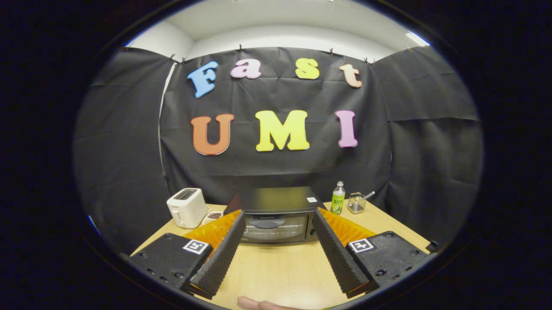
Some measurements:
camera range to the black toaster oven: 382 millimeters
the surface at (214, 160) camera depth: 849 millimeters
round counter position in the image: round counter not visible
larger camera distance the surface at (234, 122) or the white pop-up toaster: the surface at (234, 122)
